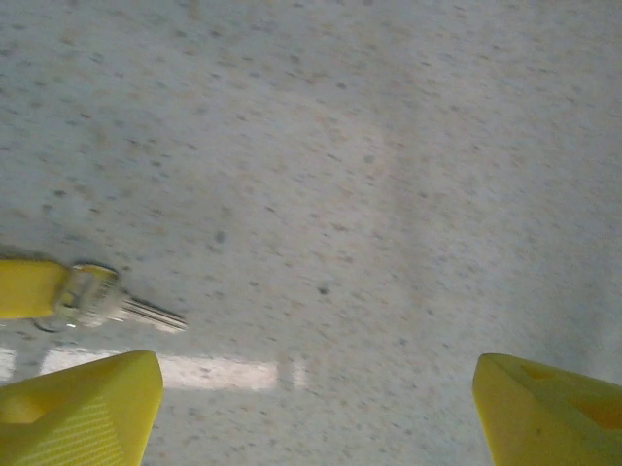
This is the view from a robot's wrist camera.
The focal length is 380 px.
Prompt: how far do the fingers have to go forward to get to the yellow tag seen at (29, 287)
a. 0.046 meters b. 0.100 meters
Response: a

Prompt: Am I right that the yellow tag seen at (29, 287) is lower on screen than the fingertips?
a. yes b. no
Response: b

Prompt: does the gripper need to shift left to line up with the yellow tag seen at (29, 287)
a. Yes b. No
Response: a

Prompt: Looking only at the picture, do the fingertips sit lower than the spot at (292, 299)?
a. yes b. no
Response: a

